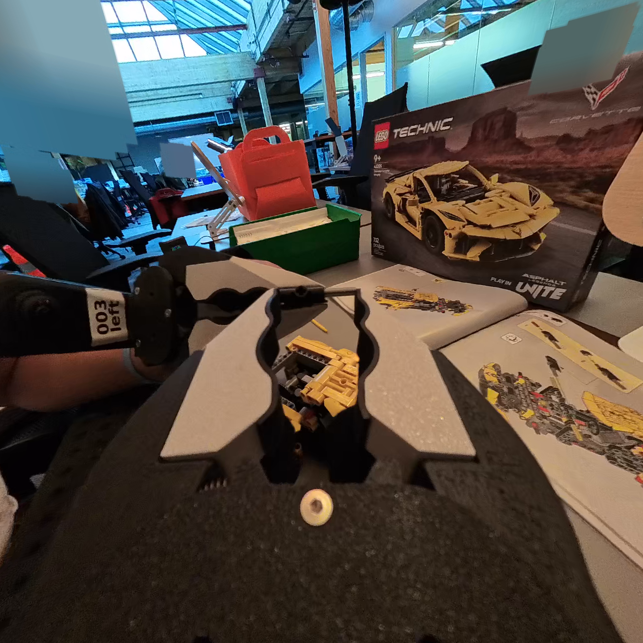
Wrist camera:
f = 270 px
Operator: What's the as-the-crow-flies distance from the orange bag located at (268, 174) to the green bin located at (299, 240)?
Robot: 59.2 centimeters
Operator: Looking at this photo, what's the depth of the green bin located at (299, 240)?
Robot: 56.2 centimeters
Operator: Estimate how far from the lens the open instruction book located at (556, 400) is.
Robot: 25.6 centimeters
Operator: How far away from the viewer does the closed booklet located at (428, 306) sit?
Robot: 40.4 centimeters
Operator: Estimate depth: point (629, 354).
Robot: 28.8 centimeters
